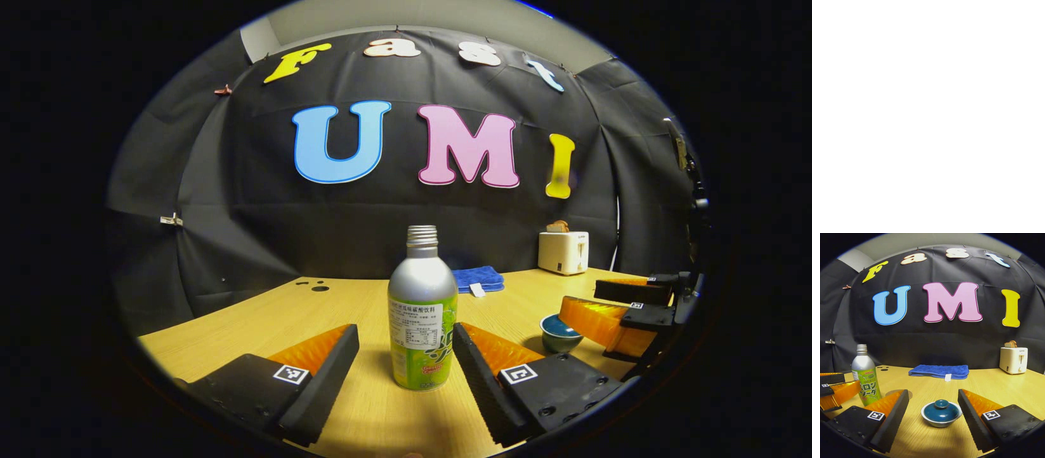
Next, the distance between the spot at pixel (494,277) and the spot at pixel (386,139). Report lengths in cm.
61.1 cm

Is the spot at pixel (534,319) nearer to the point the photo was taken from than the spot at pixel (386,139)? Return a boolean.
true

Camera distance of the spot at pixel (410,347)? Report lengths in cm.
15.6 cm

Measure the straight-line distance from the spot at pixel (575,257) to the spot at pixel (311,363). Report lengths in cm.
85.9 cm

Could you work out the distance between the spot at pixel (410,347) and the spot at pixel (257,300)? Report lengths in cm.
50.1 cm

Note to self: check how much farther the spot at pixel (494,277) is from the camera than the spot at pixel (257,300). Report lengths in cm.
17.0 cm

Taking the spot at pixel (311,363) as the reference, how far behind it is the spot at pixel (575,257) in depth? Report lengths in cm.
49.3 cm

